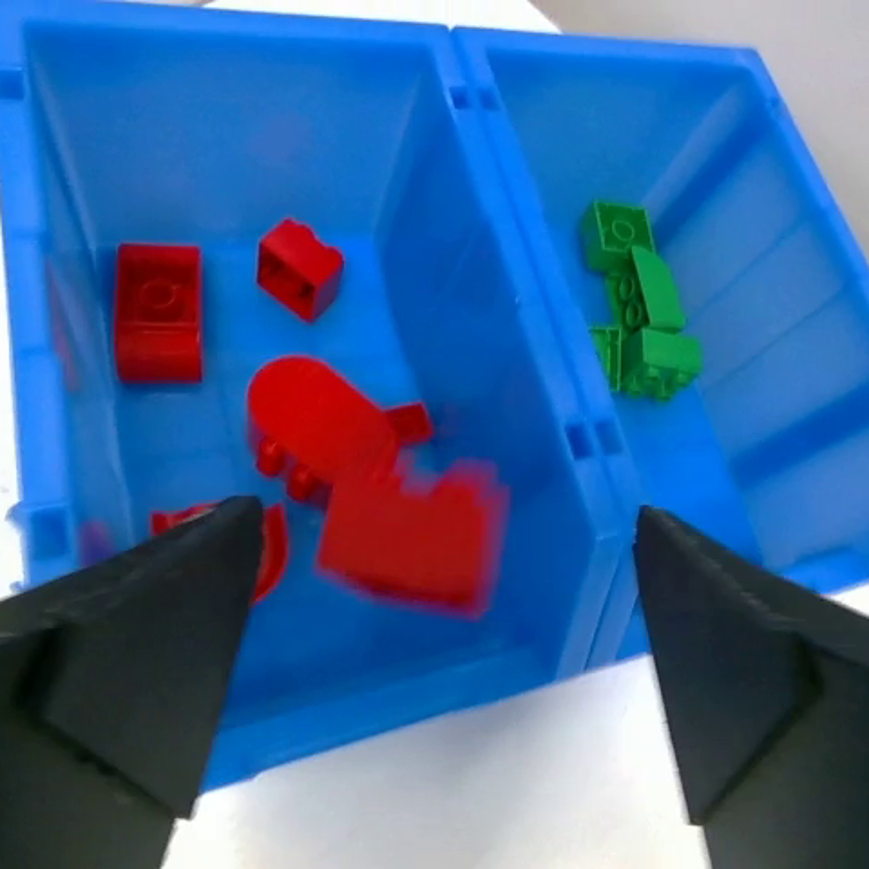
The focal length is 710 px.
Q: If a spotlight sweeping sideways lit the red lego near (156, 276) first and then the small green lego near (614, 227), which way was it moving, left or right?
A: right
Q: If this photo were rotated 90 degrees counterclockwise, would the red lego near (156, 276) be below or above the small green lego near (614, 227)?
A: below
